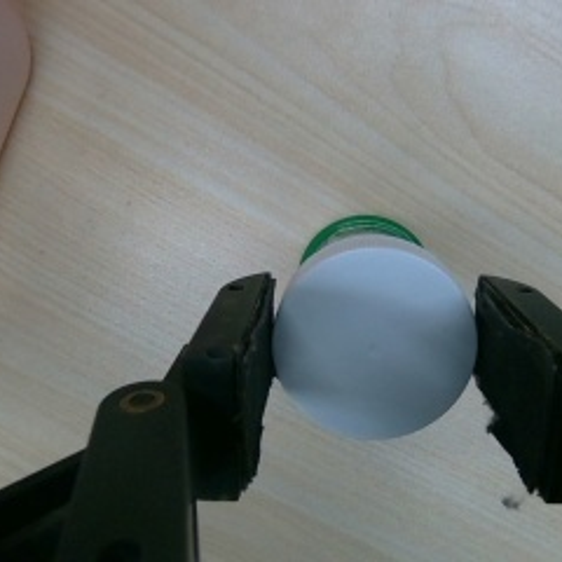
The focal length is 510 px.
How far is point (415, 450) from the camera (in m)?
0.16
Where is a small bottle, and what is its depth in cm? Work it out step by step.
Location: (373, 338)
Edges: (300, 265), (446, 411)
Apparent span = √((446 − 300)² + (411 − 265)²) = 206 px
Real span ≈ 3.7 cm
Distance from the camera = focal length × real span ÷ apparent span = 510 × 3.7 ÷ 206 = 9.2 cm
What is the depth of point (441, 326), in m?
0.09
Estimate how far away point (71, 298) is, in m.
0.16
